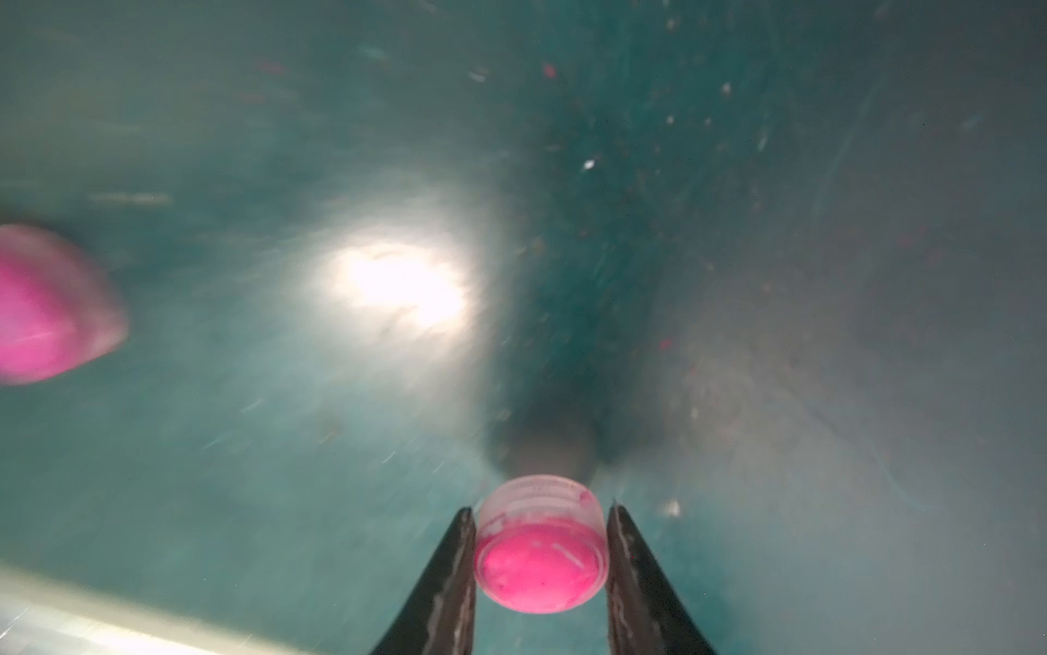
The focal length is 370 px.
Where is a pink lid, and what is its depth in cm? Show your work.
Location: (540, 567)
Endpoints: (477, 544), (606, 544)
Size in pixels = 606 - 477 = 129 px
Real size ≈ 3.0 cm
Depth = focal length * real size / size in pixels = 370 * 3.0 / 129 = 8.6 cm
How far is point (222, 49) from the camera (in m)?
0.073
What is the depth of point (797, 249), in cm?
8.1
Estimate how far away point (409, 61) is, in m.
0.071
